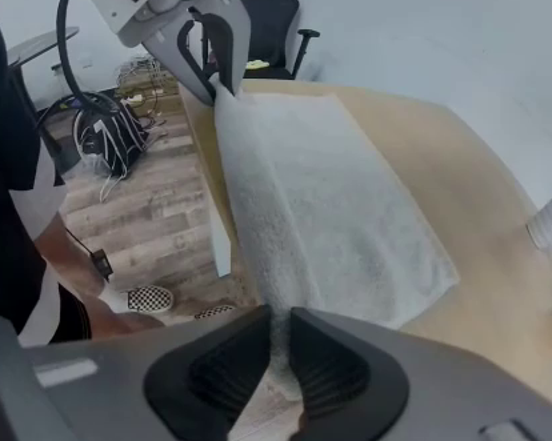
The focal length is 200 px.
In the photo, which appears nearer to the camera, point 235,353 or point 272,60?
point 235,353

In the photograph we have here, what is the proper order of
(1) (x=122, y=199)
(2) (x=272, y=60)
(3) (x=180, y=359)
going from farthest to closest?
(2) (x=272, y=60) → (1) (x=122, y=199) → (3) (x=180, y=359)

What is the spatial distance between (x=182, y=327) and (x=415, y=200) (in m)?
0.25

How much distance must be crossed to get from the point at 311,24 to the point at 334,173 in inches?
62.59

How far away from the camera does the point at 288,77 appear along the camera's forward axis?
102.2 cm

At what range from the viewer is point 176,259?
82.4 cm

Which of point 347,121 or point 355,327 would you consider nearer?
point 355,327

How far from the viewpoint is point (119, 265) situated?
74.1 centimetres

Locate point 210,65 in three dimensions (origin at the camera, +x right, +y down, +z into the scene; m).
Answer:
(-0.375, -0.853, 0.917)

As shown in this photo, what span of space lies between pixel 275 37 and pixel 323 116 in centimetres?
138.9

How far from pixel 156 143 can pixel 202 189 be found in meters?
0.50

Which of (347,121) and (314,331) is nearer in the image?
(314,331)

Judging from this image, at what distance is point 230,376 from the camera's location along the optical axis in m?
0.07

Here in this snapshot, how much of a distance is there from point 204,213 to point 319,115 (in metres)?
0.83

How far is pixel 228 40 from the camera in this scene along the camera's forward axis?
153mm

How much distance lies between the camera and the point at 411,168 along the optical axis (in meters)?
0.24

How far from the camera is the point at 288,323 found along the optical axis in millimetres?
109

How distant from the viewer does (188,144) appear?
3.887 ft

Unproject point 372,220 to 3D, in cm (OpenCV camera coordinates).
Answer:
(8.4, 0.1, 16.5)

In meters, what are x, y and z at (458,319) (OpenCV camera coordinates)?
(0.169, 0.095, 0.138)

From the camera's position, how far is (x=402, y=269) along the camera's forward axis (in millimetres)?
153

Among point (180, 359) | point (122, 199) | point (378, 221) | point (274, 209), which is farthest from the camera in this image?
point (122, 199)

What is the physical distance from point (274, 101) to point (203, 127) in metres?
0.11
